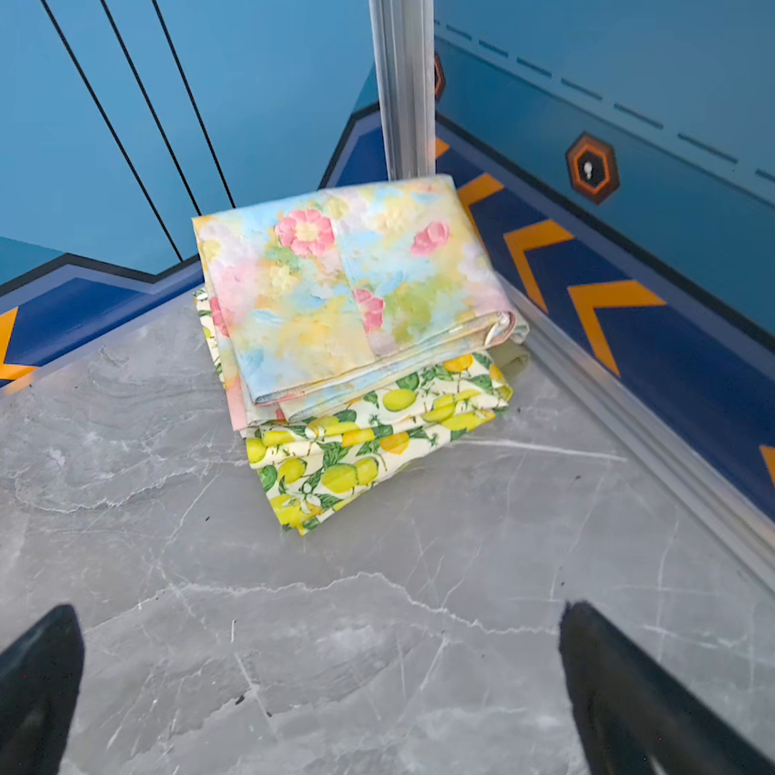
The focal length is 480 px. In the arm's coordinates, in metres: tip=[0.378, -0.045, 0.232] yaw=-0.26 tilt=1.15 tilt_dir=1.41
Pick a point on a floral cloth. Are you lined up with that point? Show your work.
Floral cloth: pixel (352, 282)
Where the gripper would land if it went straight down: (407, 722)
Offset right in the image ≈ -0.010 m
Offset up in the image ≈ 0.259 m
Image right, in the arm's axes = (cos(yaw), sin(yaw)) = (cos(-0.26), sin(-0.26)) = (0.966, -0.257)
Image up, in the arm's axes = (-sin(yaw), cos(yaw)) = (0.257, 0.966)
Move = offset right * image right + offset up * image up = -0.010 * (0.966, -0.257) + 0.259 * (0.257, 0.966) = (0.057, 0.253) m
New position = tip + move = (0.378, -0.045) + (0.057, 0.253) = (0.435, 0.208) m
Distance to move = sqrt(0.057^2 + 0.253^2) = 0.259 m
Lined up (within 0.02 m)? 0.259 >= 0.02, so no
